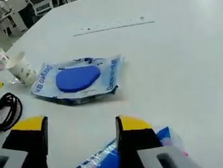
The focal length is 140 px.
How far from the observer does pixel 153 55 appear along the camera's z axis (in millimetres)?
303

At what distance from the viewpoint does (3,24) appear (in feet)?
11.465

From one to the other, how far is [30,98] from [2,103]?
94mm

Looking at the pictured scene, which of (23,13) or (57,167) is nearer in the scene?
(57,167)

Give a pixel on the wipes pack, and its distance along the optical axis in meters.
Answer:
(78, 79), 0.294 meters

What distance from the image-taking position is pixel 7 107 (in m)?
0.297

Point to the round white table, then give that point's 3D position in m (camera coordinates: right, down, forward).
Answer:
(196, 35), at (0.232, -0.111, 0.305)

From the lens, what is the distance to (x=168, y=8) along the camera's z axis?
44.1cm

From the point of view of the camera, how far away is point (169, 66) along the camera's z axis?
269 millimetres

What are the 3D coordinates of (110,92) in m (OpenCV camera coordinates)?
(-0.001, 0.015, 0.247)

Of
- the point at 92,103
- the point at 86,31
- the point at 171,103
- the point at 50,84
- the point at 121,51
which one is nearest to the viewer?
the point at 171,103

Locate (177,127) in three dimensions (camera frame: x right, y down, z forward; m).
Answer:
(0.102, 0.069, 0.188)

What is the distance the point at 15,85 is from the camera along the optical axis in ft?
1.175

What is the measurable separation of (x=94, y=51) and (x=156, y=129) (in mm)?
261

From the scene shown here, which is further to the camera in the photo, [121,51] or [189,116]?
[121,51]

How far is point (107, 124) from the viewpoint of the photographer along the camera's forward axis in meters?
0.224

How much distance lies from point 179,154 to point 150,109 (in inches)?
6.25

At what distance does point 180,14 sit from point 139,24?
15.7 cm

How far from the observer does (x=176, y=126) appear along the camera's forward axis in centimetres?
19.0
